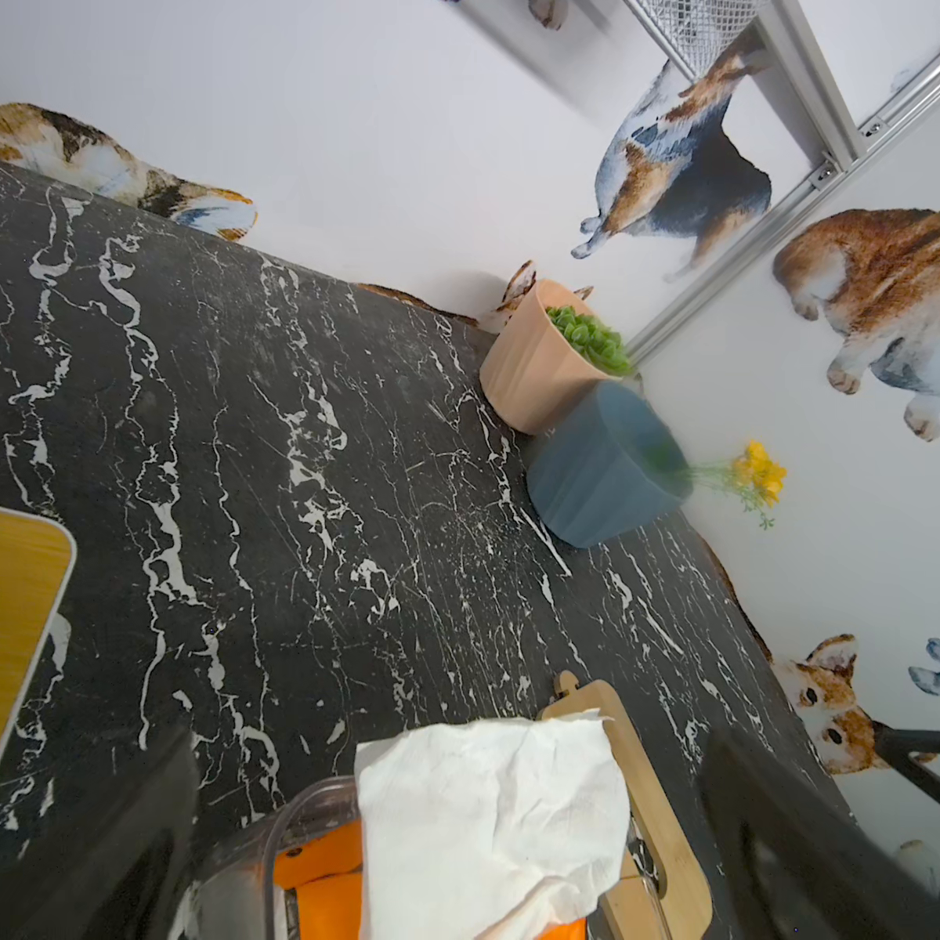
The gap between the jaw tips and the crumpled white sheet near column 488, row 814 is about 14.3 centimeters.
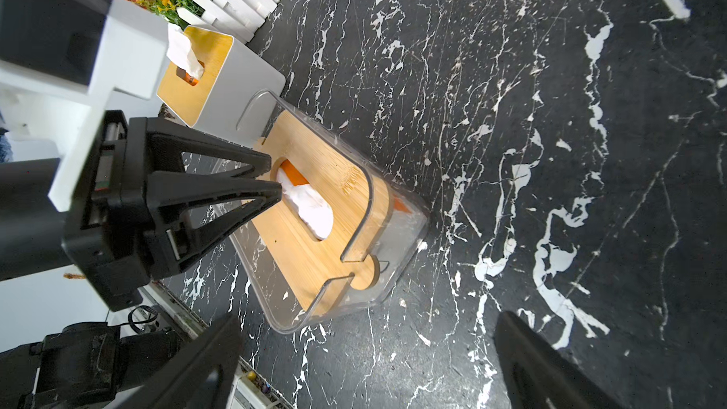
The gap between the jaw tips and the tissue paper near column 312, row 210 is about 14.0 centimeters.
